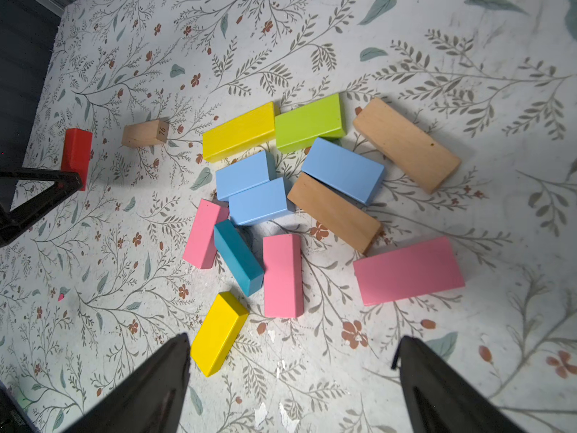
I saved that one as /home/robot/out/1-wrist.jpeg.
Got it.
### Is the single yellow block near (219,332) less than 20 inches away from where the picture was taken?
Yes

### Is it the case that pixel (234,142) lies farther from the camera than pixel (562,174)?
Yes

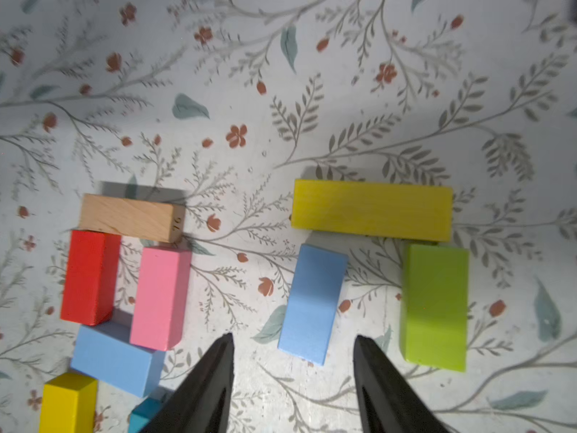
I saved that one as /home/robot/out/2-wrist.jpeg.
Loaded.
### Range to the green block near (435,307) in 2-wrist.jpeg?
Maybe 5.0 inches.

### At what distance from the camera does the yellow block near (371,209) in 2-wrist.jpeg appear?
The depth is 5.5 inches.

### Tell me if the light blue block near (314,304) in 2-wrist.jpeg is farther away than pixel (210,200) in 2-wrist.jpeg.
No

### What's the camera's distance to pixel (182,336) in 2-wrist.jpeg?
Pixel (182,336) in 2-wrist.jpeg sits about 6.9 inches away.

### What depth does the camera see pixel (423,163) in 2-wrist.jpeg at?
Looks like 5.8 inches.

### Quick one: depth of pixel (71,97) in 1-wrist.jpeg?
I'd say 18.7 inches.

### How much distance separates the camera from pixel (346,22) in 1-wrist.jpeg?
Pixel (346,22) in 1-wrist.jpeg sits about 8.5 inches away.

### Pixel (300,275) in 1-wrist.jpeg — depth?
Pixel (300,275) in 1-wrist.jpeg sits about 7.8 inches away.

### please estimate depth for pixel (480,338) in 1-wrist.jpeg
About 5.6 inches from the camera.

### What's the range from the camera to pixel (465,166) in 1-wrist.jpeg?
The depth is 6.2 inches.

